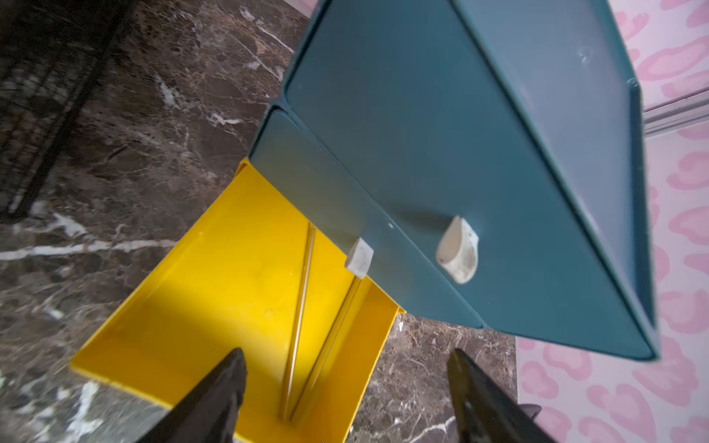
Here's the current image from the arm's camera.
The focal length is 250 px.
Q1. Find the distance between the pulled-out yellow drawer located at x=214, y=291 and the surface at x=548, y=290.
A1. 233 millimeters

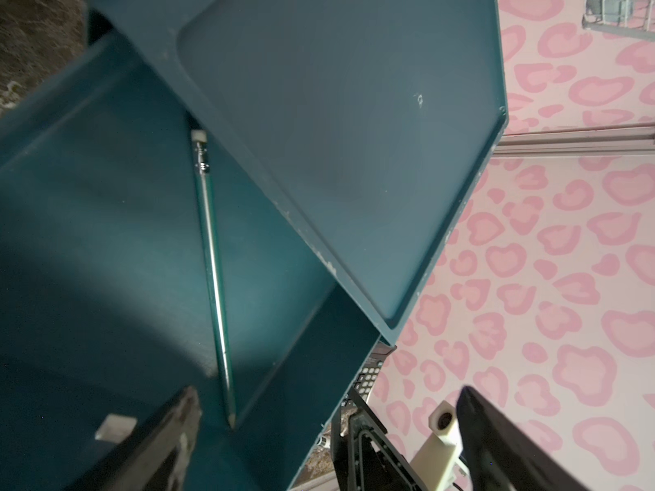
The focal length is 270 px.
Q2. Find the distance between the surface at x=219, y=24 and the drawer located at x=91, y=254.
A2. 109 millimeters

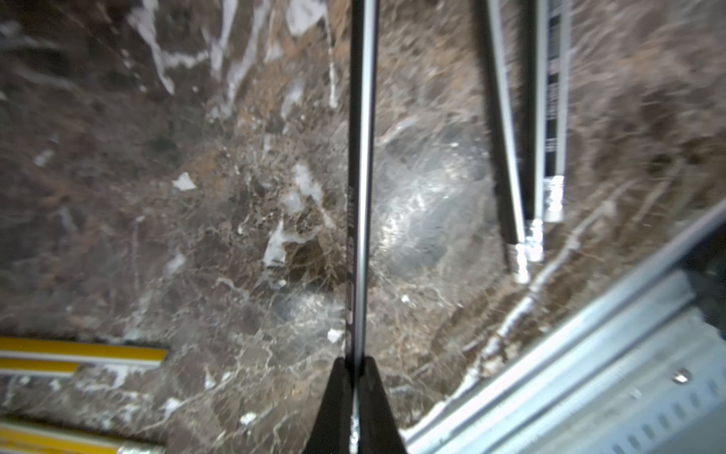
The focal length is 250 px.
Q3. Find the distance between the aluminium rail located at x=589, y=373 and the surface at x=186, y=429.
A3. 227 millimeters

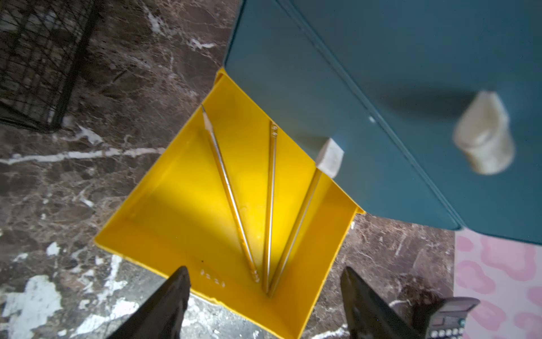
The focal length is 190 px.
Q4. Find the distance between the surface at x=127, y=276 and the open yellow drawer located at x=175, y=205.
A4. 72 millimeters

